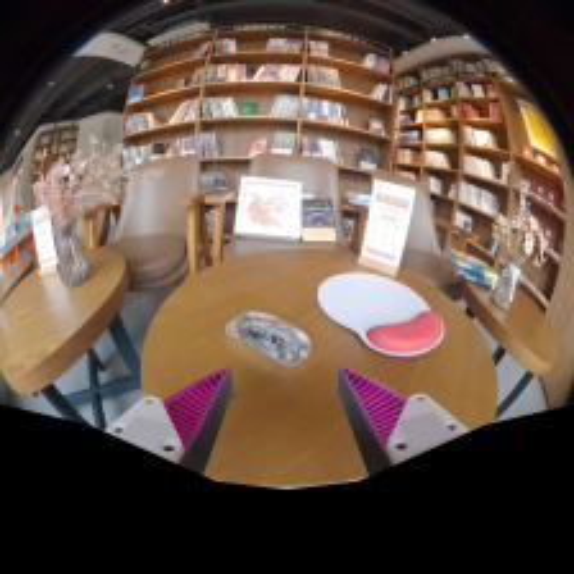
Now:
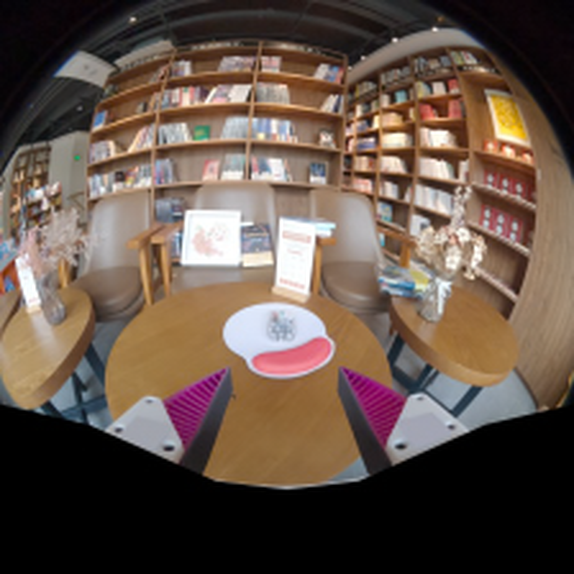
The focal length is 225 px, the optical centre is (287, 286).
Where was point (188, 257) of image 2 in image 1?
[242, 225]
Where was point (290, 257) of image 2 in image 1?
[383, 223]
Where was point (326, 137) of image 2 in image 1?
[377, 124]
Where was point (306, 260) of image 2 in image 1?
[401, 227]
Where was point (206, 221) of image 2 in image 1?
[263, 190]
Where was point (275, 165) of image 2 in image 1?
[326, 146]
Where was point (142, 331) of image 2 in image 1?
[202, 294]
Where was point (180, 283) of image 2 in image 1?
[233, 252]
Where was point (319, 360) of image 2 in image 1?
[436, 335]
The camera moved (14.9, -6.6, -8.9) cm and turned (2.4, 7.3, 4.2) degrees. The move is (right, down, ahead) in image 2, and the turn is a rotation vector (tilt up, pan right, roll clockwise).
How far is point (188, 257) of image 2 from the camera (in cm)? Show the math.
Match in image 1: (242, 225)
Lens distortion: too large to triangulate
Depth by eye: about 102.6 cm
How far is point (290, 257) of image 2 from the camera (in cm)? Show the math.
Match in image 1: (383, 223)
Lens distortion: too large to triangulate
Depth by eye: about 61.7 cm
